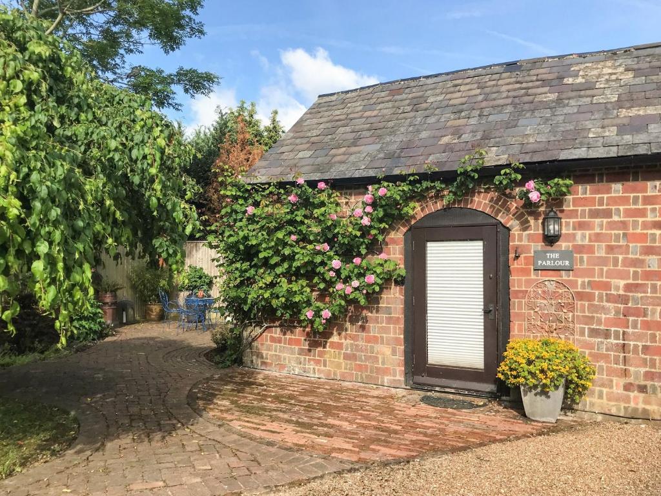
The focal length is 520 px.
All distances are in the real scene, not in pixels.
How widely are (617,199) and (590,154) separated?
24.1 inches

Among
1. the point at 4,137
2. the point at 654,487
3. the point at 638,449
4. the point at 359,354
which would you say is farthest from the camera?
the point at 359,354

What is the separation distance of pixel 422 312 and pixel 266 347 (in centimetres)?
281

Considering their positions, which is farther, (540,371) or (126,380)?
(126,380)

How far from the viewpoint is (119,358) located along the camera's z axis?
9469mm

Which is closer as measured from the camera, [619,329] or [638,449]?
[638,449]

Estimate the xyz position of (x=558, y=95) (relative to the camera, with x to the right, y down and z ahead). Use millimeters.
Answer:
(3229, -2166, 7332)

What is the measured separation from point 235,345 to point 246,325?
693mm

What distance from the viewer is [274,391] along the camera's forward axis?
7297mm

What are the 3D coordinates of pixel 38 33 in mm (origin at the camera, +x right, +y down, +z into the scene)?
(-2447, -1798, 4328)

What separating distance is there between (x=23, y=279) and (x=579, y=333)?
632 cm

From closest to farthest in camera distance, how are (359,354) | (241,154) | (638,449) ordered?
(638,449) → (359,354) → (241,154)

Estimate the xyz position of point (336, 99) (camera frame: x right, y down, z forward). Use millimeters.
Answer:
(123, -2981, 10352)

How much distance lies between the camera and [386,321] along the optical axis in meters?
7.52

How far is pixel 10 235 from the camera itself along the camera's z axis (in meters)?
3.30

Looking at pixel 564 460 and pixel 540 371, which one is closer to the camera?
pixel 564 460

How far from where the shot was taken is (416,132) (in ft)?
26.3

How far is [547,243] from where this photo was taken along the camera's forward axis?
641cm

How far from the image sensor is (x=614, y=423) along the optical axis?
5801 mm

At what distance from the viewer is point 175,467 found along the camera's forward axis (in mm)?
4520

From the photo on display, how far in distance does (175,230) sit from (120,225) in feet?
1.88

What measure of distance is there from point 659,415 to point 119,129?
6410 mm

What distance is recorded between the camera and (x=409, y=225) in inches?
291
